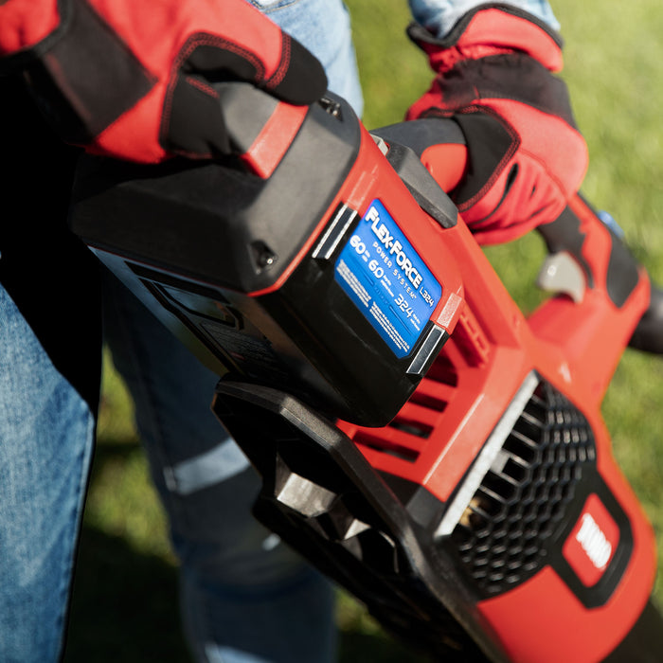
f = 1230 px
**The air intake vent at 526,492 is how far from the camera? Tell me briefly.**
The depth is 74.0 centimeters.

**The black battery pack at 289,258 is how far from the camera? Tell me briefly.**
The depth is 59.8 centimeters.

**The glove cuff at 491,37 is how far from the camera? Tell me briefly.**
The depth is 78.1 centimeters.

